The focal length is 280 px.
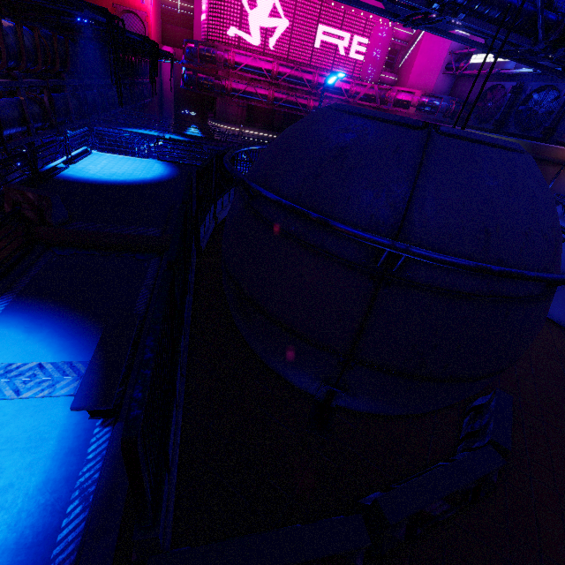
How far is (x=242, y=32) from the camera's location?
103ft

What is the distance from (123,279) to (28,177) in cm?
707

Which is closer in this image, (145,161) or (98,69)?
(145,161)

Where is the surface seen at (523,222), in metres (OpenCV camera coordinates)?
(3.55, -0.88, 4.16)

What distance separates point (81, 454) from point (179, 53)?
5416 cm

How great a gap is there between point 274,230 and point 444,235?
2556 mm

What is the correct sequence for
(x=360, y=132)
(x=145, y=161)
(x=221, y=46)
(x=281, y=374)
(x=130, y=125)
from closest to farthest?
(x=360, y=132), (x=281, y=374), (x=145, y=161), (x=130, y=125), (x=221, y=46)

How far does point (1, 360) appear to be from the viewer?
5.40 m

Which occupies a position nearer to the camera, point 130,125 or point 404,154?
point 404,154

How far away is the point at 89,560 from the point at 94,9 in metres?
14.3

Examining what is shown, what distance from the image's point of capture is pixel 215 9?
3038 centimetres

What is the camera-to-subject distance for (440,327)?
13.6 feet

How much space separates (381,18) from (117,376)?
45.2m

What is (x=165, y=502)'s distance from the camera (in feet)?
11.5

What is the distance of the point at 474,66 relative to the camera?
1152 inches

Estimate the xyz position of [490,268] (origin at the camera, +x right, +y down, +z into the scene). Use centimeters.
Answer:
(255, -17, 347)

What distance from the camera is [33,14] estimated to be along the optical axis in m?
11.1

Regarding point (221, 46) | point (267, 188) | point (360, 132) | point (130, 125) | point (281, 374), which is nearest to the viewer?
point (360, 132)

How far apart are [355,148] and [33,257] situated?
904cm

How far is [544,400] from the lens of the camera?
710 cm

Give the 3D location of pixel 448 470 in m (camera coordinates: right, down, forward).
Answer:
(2.50, 2.83, 4.26)

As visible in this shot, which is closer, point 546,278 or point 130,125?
point 546,278

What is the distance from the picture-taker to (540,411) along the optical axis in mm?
6758
